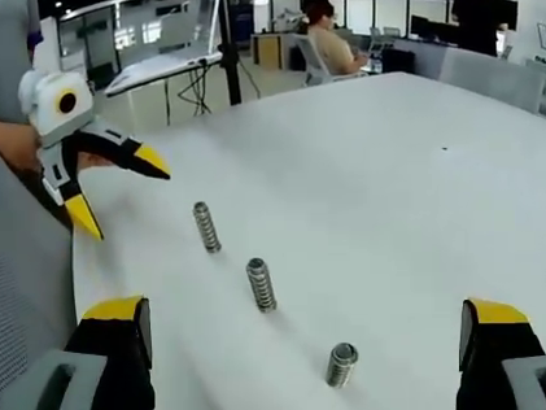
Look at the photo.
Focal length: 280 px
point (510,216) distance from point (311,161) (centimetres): 30.8
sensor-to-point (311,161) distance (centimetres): 41.7
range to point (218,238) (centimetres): 30.0
